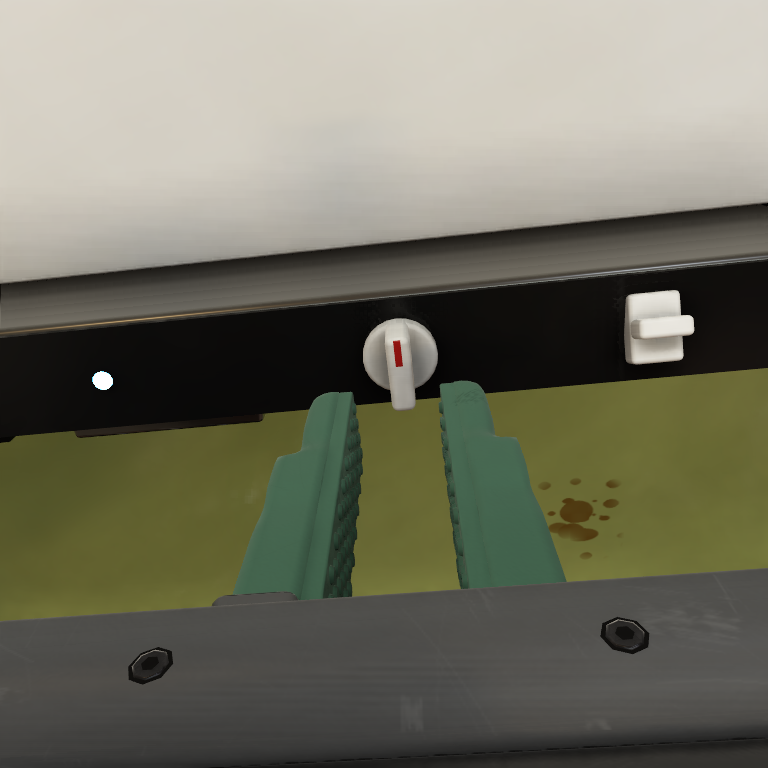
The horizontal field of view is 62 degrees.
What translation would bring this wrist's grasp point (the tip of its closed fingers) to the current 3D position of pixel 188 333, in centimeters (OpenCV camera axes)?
(-6.7, -2.6, 4.5)

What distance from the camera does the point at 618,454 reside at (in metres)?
0.682

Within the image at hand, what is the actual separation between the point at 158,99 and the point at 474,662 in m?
0.226

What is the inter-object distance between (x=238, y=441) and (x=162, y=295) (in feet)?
1.535

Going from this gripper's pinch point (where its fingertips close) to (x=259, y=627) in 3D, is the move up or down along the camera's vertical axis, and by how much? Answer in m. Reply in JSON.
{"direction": "down", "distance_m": 0.018}

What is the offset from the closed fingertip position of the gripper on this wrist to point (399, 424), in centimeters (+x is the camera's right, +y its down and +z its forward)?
(1.2, 3.3, 50.7)

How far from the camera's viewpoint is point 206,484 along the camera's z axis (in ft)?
2.316

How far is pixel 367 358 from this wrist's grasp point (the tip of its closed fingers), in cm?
4.5

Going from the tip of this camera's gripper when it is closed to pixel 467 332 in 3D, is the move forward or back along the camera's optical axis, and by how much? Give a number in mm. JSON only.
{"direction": "forward", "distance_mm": 44}

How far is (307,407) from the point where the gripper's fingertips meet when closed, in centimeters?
6.3

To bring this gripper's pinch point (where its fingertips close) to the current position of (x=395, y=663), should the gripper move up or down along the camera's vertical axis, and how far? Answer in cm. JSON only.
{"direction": "down", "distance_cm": 1.9}

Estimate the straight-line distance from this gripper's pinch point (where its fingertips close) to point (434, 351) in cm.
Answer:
4.6

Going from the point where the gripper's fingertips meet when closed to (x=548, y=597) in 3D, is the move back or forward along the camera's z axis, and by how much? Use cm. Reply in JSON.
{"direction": "back", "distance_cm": 9.1}

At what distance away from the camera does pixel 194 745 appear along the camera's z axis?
6.0cm

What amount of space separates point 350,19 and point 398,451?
50.7 cm

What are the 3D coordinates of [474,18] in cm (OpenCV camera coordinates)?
(3.0, -12.2, 21.6)

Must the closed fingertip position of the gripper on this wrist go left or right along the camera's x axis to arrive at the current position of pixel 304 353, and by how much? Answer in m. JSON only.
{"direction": "left", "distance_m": 0.030}

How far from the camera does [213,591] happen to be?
30.27 inches

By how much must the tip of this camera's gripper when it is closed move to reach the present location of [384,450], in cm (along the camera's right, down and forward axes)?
(-0.3, 6.1, 52.1)

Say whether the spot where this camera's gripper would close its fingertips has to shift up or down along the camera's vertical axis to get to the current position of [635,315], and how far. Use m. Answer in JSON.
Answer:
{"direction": "up", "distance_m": 0.031}
